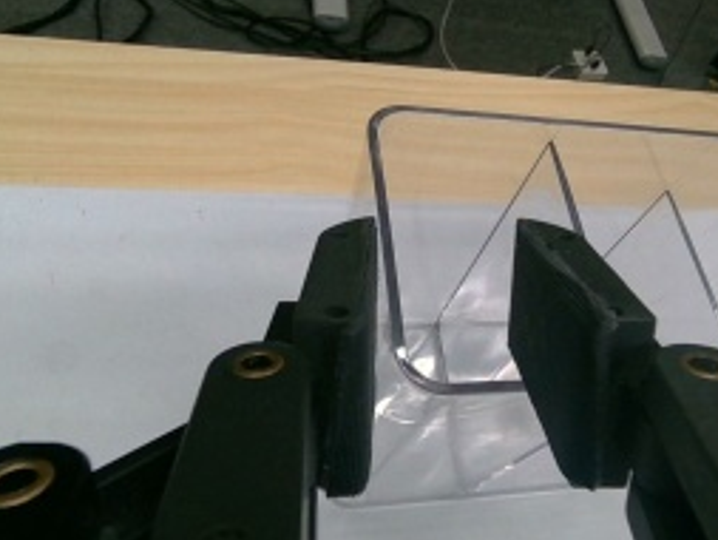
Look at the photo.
Report the depth value at pixel (7, 251). I need it in cm. Answer: 20.6
How far off is pixel (605, 390) from whoever took this picture? I need it in cm. Answer: 7.9
Depth reading at pixel (656, 410)? I need it in cm. Answer: 7.1
What's the depth to pixel (557, 100)? I need it in cm. Answer: 31.3
Depth to pixel (705, 72), please. I need it in cm. Answer: 136.2
How far into the scene is pixel (43, 430), counting from the camera? I need it in cm. Answer: 18.0
Please tell me the depth of pixel (319, 46) as seen from the camera. I need it in cm. Answer: 120.4
From pixel (7, 251), how far is pixel (319, 46)? I need it in cm. Answer: 108.8
